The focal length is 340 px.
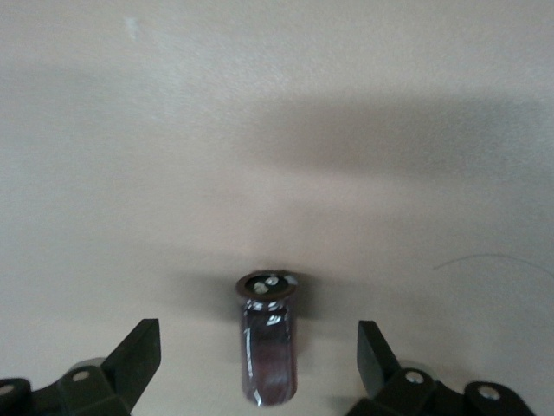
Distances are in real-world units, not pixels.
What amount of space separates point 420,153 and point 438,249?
0.046 meters

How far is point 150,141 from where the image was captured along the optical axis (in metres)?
0.165

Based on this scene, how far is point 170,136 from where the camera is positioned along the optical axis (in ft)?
0.535

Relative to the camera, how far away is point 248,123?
155 mm

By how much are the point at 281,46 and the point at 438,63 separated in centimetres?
6.6

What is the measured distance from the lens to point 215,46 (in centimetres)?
14.8

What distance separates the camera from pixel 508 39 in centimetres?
13.1

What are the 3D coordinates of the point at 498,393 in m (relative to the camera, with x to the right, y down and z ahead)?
(0.061, 0.051, 0.093)

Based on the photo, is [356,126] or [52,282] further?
[52,282]

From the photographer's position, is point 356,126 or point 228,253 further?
point 228,253

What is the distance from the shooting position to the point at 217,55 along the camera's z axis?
14.9 centimetres

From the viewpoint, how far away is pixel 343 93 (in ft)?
0.478

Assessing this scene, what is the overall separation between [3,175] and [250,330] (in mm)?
160

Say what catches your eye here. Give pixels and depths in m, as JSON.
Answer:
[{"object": "dark purple cylindrical capacitor", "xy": [268, 347], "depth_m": 0.157}]

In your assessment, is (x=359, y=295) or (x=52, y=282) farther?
(x=52, y=282)

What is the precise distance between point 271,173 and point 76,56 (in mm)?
109

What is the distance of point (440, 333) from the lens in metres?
0.169

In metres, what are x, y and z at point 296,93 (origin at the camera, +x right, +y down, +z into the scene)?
(0.007, -0.053, 0.149)
